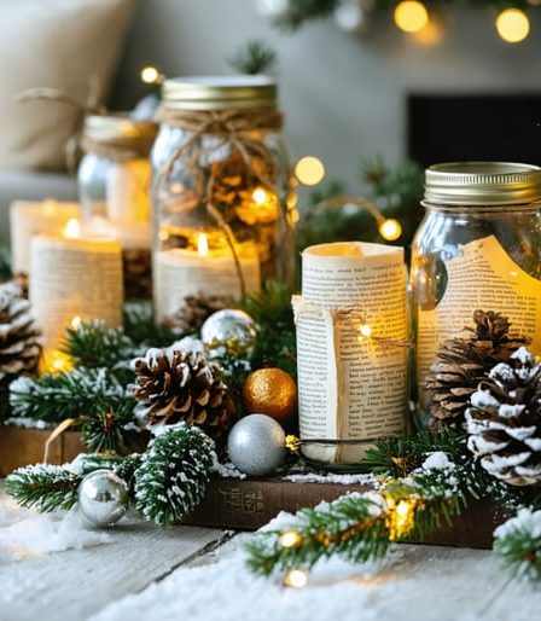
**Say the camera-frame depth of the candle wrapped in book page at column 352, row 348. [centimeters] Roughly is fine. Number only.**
113

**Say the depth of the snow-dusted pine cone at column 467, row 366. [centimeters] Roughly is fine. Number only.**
111

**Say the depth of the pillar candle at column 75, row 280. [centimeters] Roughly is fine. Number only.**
133

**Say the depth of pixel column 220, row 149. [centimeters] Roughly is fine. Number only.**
135

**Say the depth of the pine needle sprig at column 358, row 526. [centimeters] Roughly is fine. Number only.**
104

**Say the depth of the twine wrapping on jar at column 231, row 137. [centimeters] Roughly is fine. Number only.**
135

